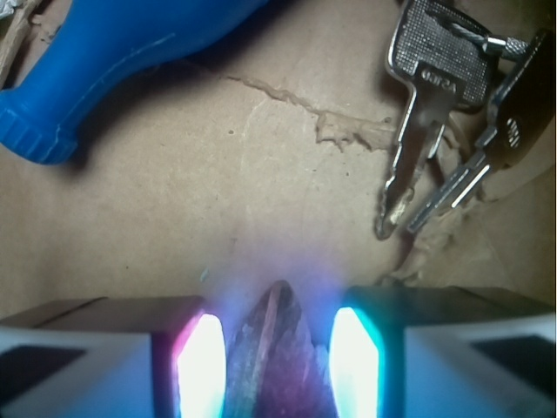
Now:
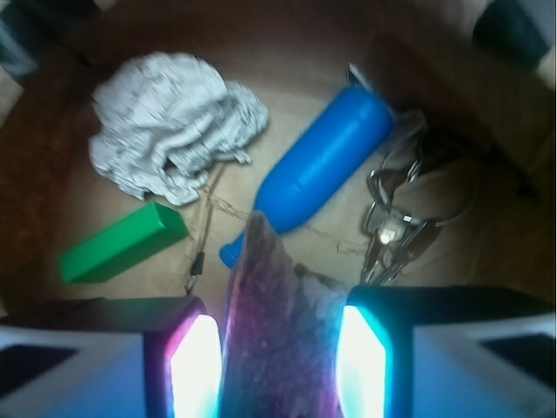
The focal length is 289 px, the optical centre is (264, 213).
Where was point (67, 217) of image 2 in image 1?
out of view
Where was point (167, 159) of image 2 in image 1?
out of view
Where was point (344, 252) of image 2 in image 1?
[334, 140]
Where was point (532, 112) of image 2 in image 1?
out of view
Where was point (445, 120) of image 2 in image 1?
out of view
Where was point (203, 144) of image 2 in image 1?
out of view
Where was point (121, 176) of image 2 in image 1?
out of view
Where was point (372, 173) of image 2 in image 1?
out of view
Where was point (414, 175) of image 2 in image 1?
out of view
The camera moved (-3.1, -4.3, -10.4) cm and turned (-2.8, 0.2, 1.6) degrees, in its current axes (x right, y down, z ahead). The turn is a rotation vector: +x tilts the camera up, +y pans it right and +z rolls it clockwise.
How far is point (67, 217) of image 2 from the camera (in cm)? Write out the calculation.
Same point in image 1: out of view, so can't triangulate
Depth ≈ 17.2 cm
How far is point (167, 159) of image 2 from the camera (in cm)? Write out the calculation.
Same point in image 1: out of view, so can't triangulate
Depth ≈ 14.7 cm
